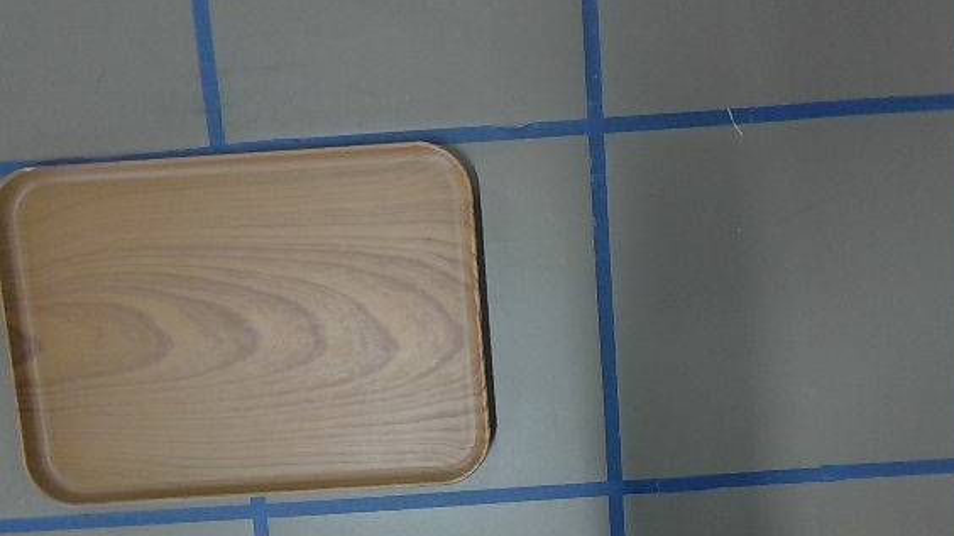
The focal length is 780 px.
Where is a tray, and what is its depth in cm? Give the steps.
Location: (234, 322)
Edge pixels: (233, 156), (255, 492)
Span in pixels = sqrt((255 - 233)^2 + (492 - 156)^2) = 337 px
Real span: about 22.2 cm
Distance from the camera = focal length * real span / span in pixels = 780 * 22.2 / 337 = 51.4 cm
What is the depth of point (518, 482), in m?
0.527
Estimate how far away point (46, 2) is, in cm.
48.6
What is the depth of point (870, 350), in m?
0.515
